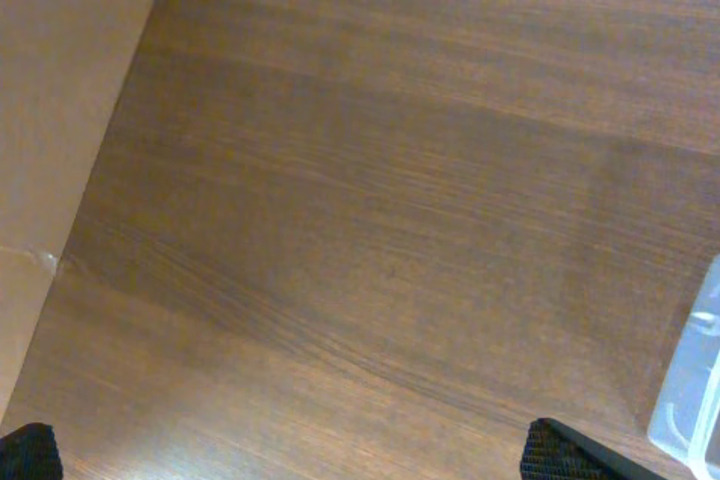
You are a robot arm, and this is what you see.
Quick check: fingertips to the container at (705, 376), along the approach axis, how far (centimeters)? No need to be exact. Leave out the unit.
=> 19
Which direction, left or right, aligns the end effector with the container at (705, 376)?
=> right
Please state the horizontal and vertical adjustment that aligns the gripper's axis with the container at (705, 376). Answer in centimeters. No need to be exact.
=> right 27, then down 13
